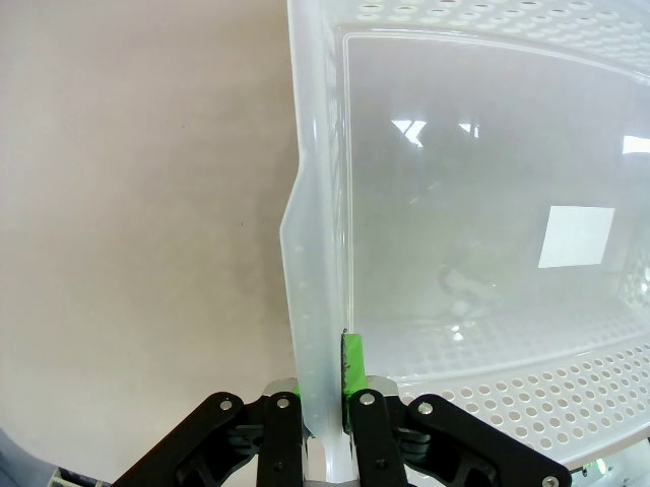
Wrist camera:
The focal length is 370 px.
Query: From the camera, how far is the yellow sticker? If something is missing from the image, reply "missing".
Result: missing
